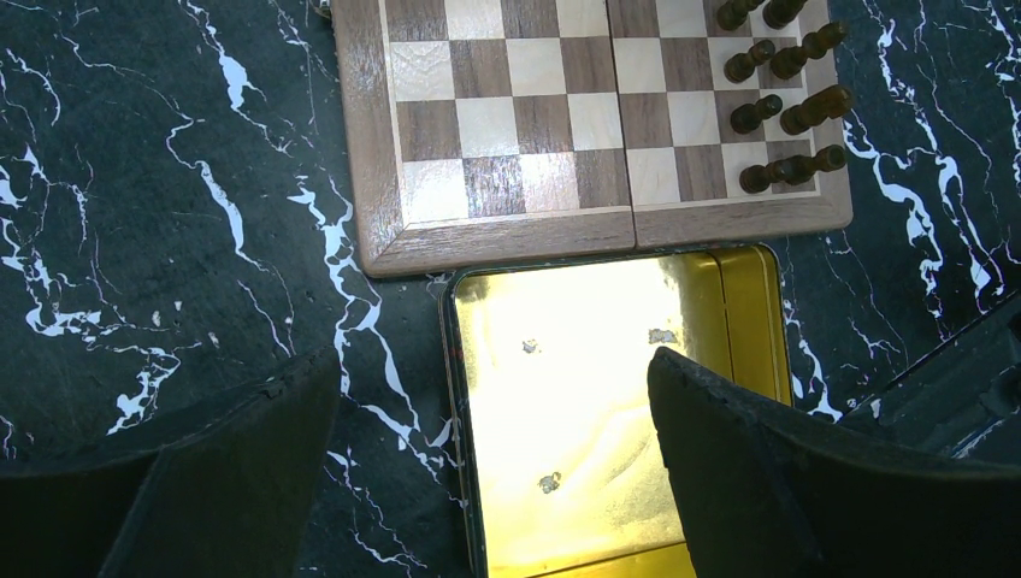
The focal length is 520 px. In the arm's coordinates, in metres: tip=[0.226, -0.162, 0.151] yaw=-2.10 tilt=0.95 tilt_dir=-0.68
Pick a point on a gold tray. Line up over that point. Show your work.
Gold tray: at (554, 334)
Spot straight below the gripper: (453, 342)
Error right in the image ≈ 0.061 m
Error up in the image ≈ 0.003 m
Image right, in the arm's axes = (cos(yaw), sin(yaw)) = (cos(-2.10), sin(-2.10)) = (-0.505, -0.863)
Image up, in the arm's axes = (-sin(yaw), cos(yaw)) = (0.863, -0.505)
Move = error right × image right + error up × image up = 0.061 × (-0.505, -0.863) + 0.003 × (0.863, -0.505) = (-0.028, -0.054) m
Target = tip + move = (0.226, -0.162) + (-0.028, -0.054) = (0.198, -0.216) m
Distance to move = √((-0.028)² + (-0.054)²) = 0.061 m
Lined up to begin with (within 0.02 m)? 0.061 ≥ 0.02, so no
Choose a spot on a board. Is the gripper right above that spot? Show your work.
Board: at (543, 145)
Spot straight below the gripper: (453, 342)
Error right in the image ≈ 0.048 m
Error up in the image ≈ 0.101 m
Image right, in the arm's axes = (cos(yaw), sin(yaw)) = (cos(-2.10), sin(-2.10)) = (-0.505, -0.863)
Image up, in the arm's axes = (-sin(yaw), cos(yaw)) = (0.863, -0.505)
Move = error right × image right + error up × image up = 0.048 × (-0.505, -0.863) + 0.101 × (0.863, -0.505) = (0.063, -0.092) m
Target = tip + move = (0.226, -0.162) + (0.063, -0.092) = (0.289, -0.254) m
Distance to move = √(0.063² + (-0.092)²) = 0.112 m
Lined up (within 0.02 m)? 0.112 ≥ 0.02, so no
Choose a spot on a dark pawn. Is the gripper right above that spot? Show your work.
Dark pawn: at (738, 69)
Spot straight below the gripper: (453, 342)
Error right in the image ≈ 0.158 m
Error up in the image ≈ 0.150 m
Image right, in the arm's axes = (cos(yaw), sin(yaw)) = (cos(-2.10), sin(-2.10)) = (-0.505, -0.863)
Image up, in the arm's axes = (-sin(yaw), cos(yaw)) = (0.863, -0.505)
Move = error right × image right + error up × image up = 0.158 × (-0.505, -0.863) + 0.150 × (0.863, -0.505) = (0.050, -0.212) m
Target = tip + move = (0.226, -0.162) + (0.050, -0.212) = (0.276, -0.374) m
Distance to move = √(0.050² + (-0.212)²) = 0.218 m
Lined up (within 0.02 m)? 0.218 ≥ 0.02, so no
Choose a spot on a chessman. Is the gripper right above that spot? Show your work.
Chessman: at (827, 105)
Spot straight below the gripper: (453, 342)
Error right in the image ≈ 0.194 m
Error up in the image ≈ 0.124 m
Image right, in the arm's axes = (cos(yaw), sin(yaw)) = (cos(-2.10), sin(-2.10)) = (-0.505, -0.863)
Image up, in the arm's axes = (-sin(yaw), cos(yaw)) = (0.863, -0.505)
Move = error right × image right + error up × image up = 0.194 × (-0.505, -0.863) + 0.124 × (0.863, -0.505) = (0.009, -0.230) m
Target = tip + move = (0.226, -0.162) + (0.009, -0.230) = (0.235, -0.392) m
Distance to move = √(0.009² + (-0.230)²) = 0.230 m
Lined up (within 0.02 m)? 0.230 ≥ 0.02, so no
